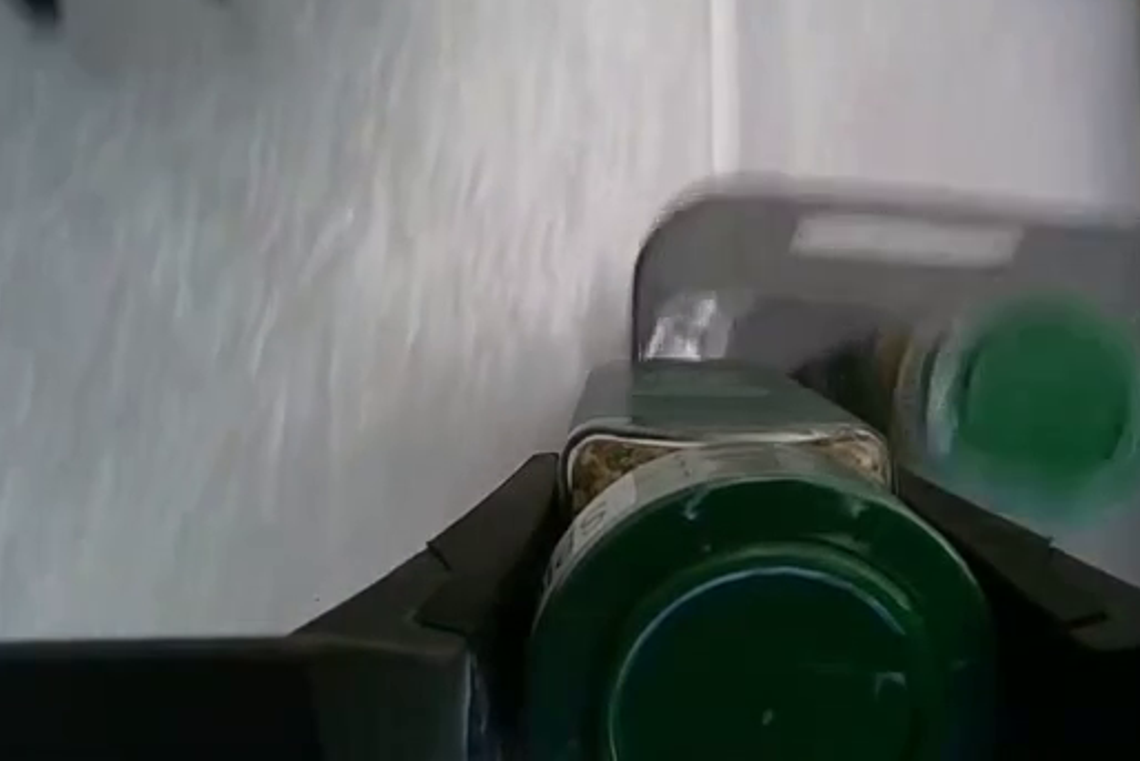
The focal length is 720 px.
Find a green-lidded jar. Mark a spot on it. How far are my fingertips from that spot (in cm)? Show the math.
Where the fingertips would meet: pixel (711, 488), depth ≈ 10.9 cm
Green-lidded jar: pixel (764, 617), depth ≈ 6.4 cm
Ahead = object depth - fingertip depth = 6.4 - 10.9 = -4.5 cm
Right of the fingertips ≈ 0.0 cm
Down from the fingertips ≈ 0.4 cm
Total distance = √(ahead² + right² + down²) = √((-4.5)² + 0.0² + 0.4²) = 4.5 cm
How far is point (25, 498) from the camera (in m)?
0.214
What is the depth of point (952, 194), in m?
0.245
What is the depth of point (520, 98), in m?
0.237
